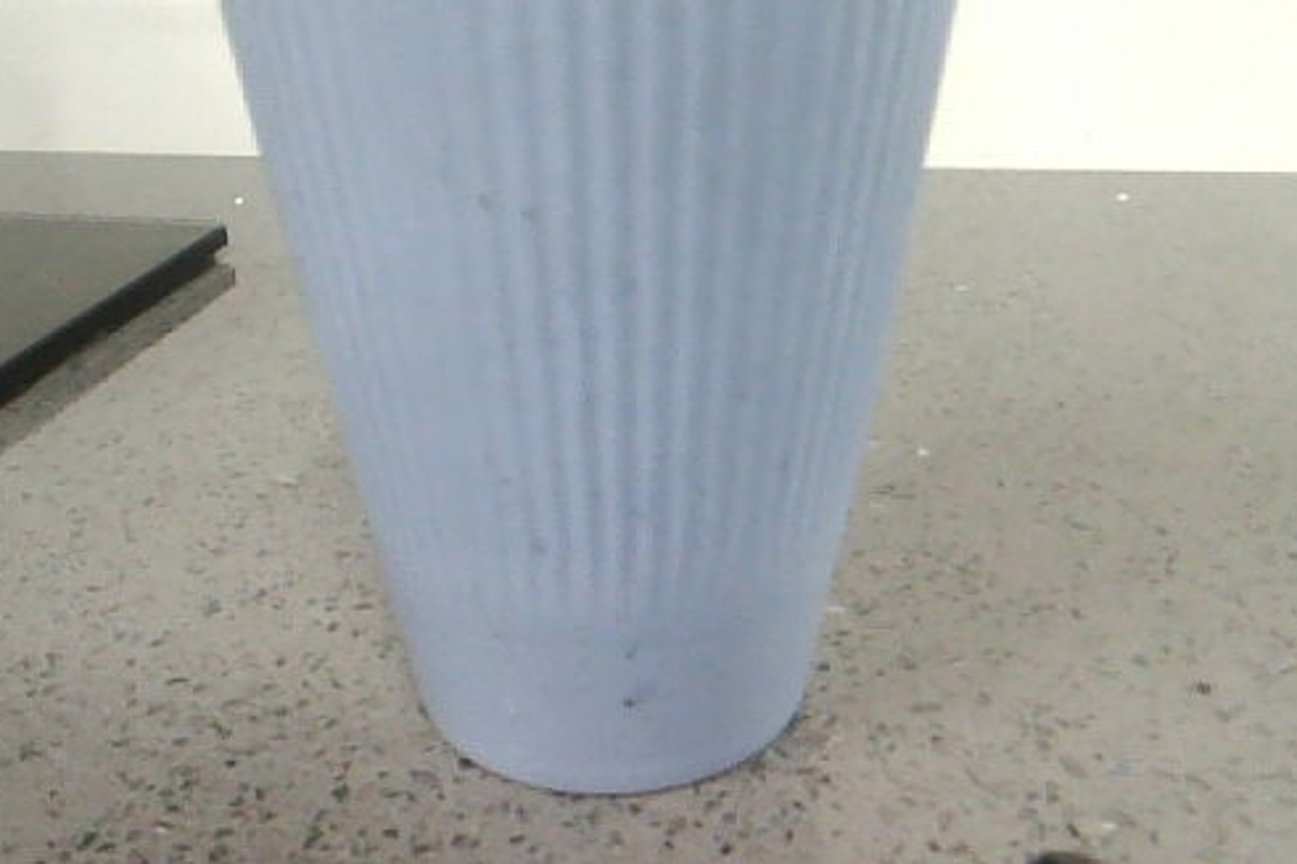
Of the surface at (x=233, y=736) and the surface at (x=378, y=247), the surface at (x=378, y=247) is higher.
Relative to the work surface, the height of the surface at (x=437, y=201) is 0.08 m.
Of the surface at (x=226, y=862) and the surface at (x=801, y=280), the surface at (x=801, y=280) is higher.
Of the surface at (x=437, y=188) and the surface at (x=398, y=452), the surface at (x=398, y=452) is lower.
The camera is 0.11 m above the work surface.
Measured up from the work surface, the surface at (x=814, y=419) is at 0.05 m.
